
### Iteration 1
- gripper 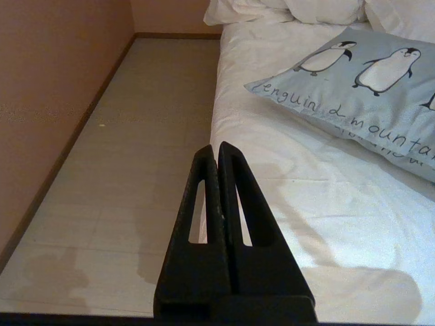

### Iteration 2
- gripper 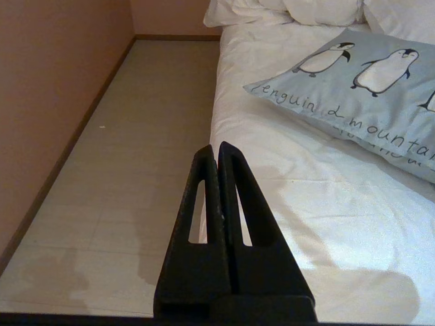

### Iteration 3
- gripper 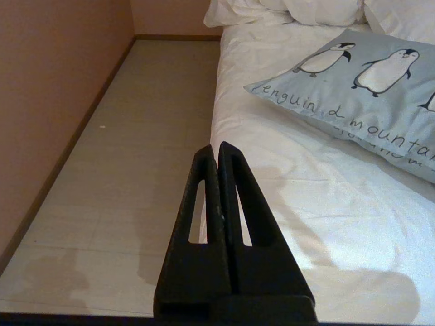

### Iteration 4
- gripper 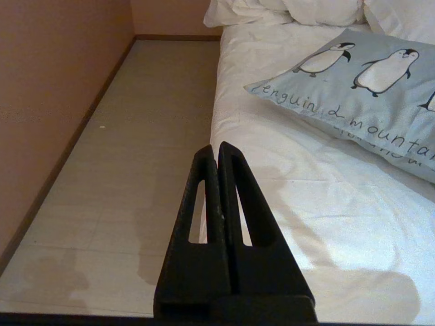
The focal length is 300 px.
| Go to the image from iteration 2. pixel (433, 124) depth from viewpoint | 0.49 meters |
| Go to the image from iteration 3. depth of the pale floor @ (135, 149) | 1.42 meters |
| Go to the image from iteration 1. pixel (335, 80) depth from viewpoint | 0.57 meters |
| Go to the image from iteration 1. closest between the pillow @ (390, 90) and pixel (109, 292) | the pillow @ (390, 90) |
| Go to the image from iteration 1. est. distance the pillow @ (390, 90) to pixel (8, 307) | 1.21 meters |
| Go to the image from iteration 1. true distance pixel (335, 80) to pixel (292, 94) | 0.08 meters |
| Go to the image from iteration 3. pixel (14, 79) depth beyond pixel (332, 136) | 0.34 meters |
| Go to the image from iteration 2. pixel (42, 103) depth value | 1.14 meters |
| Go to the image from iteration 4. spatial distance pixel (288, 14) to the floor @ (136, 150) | 0.87 meters |
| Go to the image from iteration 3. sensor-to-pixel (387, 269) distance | 0.45 meters |
